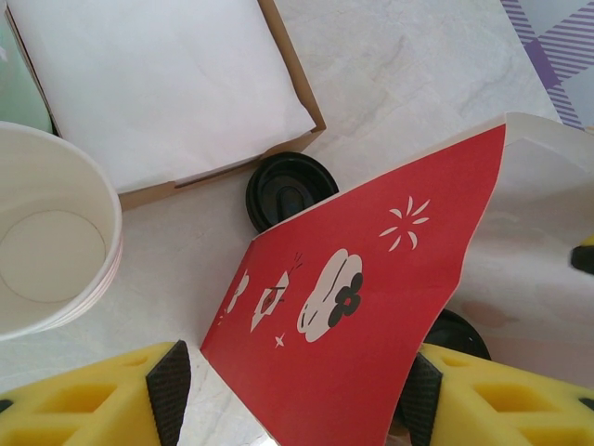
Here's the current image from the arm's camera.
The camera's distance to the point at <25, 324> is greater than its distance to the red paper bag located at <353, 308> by 0.9 inches.
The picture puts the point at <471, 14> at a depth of 21.4 inches.
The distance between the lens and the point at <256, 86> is 13.0 inches.
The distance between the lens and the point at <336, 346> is 4.5 inches.
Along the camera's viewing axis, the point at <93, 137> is 10.6 inches out.
